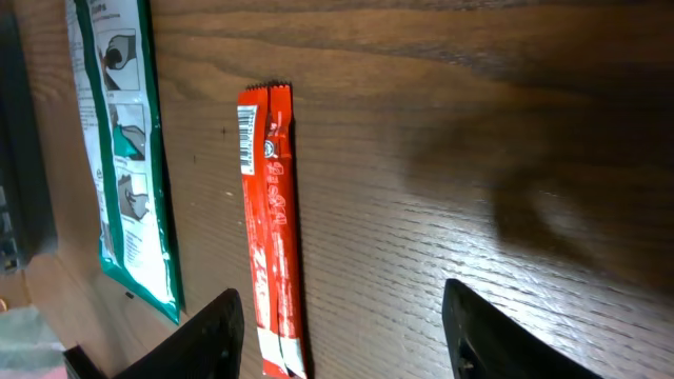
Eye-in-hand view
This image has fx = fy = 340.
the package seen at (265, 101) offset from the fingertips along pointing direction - 8.5 centimeters
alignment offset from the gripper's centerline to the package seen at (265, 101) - left by 3.1 centimeters and up by 4.3 centimeters
